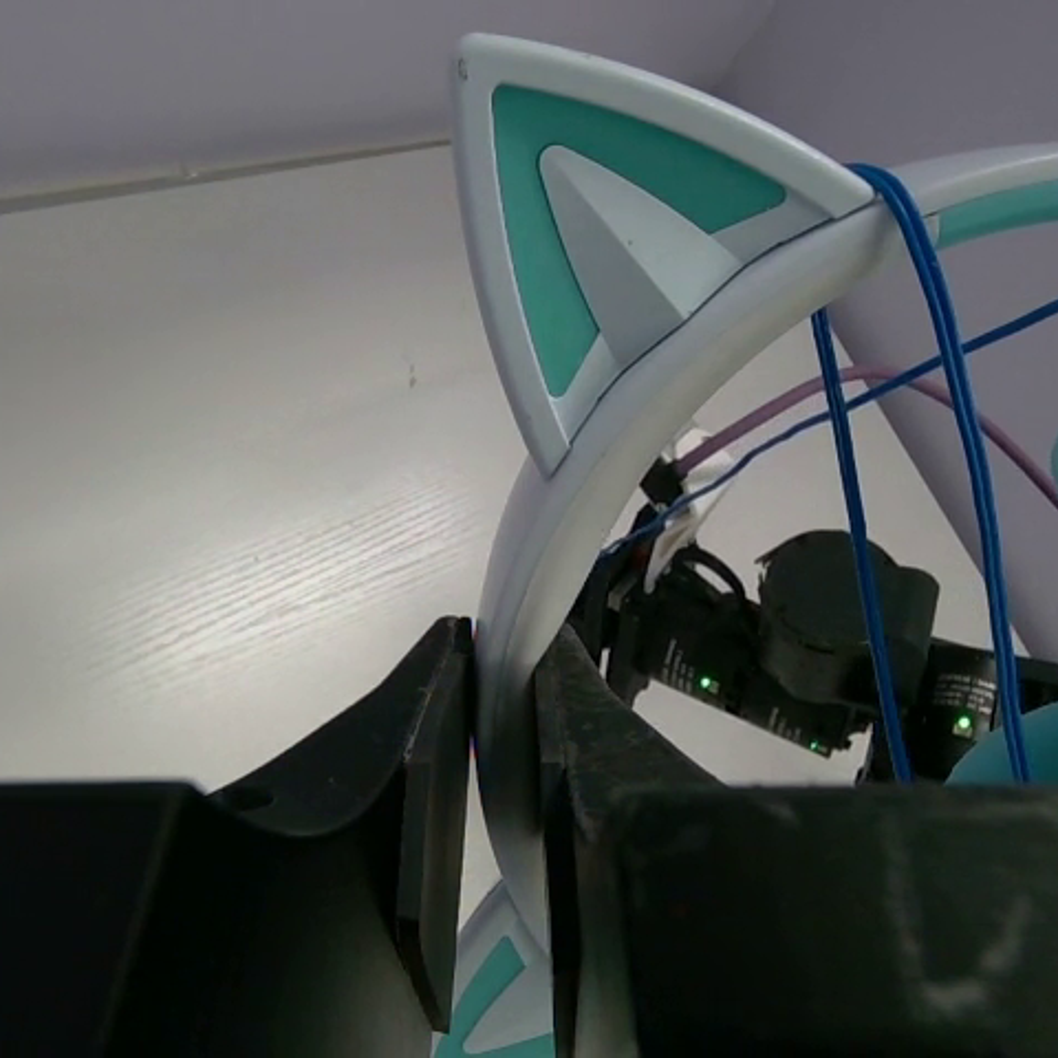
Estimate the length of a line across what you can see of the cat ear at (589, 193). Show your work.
Physical size ~ 4.1 cm
Edge pixels: (460, 43), (691, 312)
Size in pixels = sqrt((691 - 460)**2 + (312 - 43)**2) = 355 px
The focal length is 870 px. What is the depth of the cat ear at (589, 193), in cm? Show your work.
Depth = focal length * physical size / size in pixels = 870 * 4.1 / 355 = 10.0 cm
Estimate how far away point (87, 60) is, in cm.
50.3
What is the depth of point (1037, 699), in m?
0.38
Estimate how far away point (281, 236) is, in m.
0.63
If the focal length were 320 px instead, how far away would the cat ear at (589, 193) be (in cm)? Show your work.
Depth = focal length * physical size / size in pixels = 320 * 4.1 / 355 = 3.7 cm
